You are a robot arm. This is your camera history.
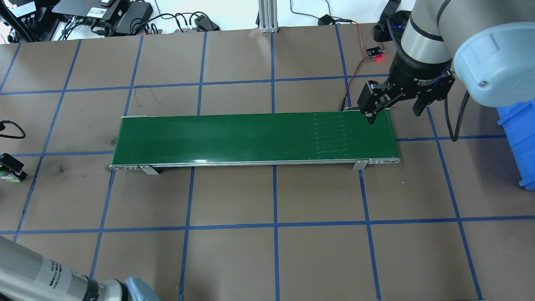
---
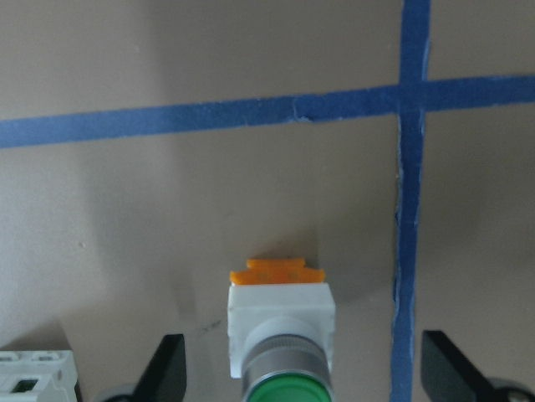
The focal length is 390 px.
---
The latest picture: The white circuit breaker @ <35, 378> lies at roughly 156 millimetres from the camera.
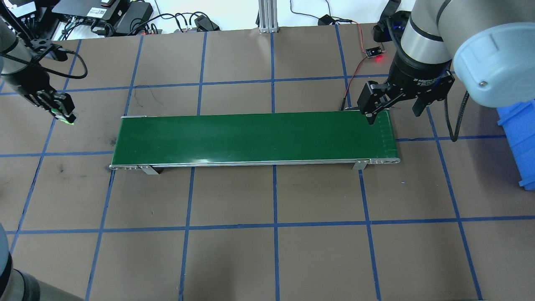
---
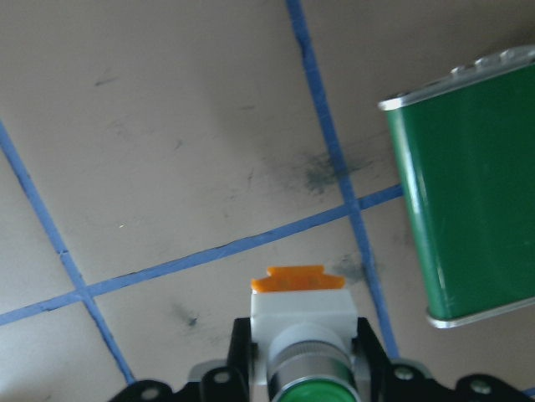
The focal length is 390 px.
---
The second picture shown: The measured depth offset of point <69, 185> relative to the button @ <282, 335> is 25 millimetres.
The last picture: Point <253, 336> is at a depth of 135 millimetres.
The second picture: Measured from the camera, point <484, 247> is 163 millimetres away.
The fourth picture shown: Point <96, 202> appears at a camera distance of 315 millimetres.
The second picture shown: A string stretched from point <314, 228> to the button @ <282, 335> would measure 49 millimetres.
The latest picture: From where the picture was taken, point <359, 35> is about 280 millimetres away.
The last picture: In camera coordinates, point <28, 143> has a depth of 301 millimetres.
